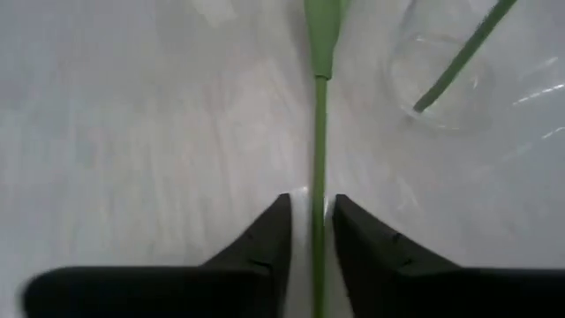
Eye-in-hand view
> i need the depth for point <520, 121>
I'd say 0.117 meters.
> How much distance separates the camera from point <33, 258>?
Estimated at 0.091 meters.
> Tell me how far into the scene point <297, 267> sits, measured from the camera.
It's about 0.102 meters away.
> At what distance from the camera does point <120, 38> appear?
Close to 0.117 meters.
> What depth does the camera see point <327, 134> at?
That's 0.114 meters.
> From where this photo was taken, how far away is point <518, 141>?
The depth is 0.115 meters.
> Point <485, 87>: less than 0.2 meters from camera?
Yes
